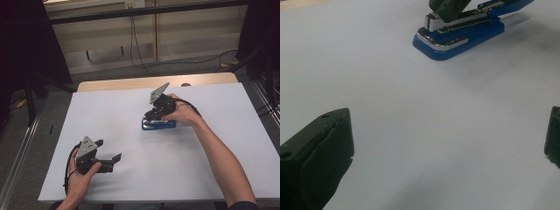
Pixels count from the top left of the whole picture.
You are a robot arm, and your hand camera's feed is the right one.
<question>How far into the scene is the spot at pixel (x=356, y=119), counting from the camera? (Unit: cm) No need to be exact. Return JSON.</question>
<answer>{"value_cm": 19}</answer>
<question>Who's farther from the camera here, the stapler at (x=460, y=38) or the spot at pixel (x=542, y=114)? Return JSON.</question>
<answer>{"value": "stapler at (x=460, y=38)"}</answer>
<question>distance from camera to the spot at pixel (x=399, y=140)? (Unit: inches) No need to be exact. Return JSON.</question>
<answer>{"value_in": 7}</answer>
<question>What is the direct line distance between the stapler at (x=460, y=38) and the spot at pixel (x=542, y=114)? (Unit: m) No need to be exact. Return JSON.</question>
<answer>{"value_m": 0.12}</answer>
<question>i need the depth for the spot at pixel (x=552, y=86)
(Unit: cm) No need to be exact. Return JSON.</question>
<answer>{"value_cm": 23}</answer>
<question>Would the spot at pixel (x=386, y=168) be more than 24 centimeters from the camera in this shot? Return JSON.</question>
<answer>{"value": false}</answer>
